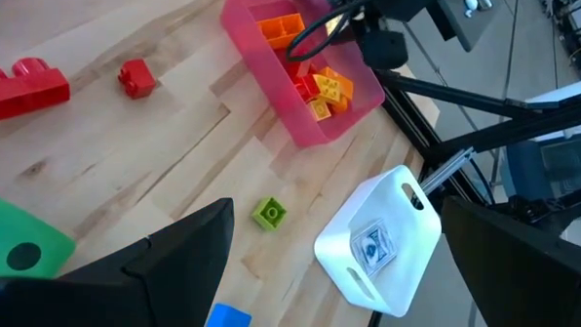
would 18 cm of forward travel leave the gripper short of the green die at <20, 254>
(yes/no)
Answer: No
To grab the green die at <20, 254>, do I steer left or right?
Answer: left
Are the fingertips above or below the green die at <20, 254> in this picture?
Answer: Above
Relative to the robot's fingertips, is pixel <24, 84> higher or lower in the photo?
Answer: Higher
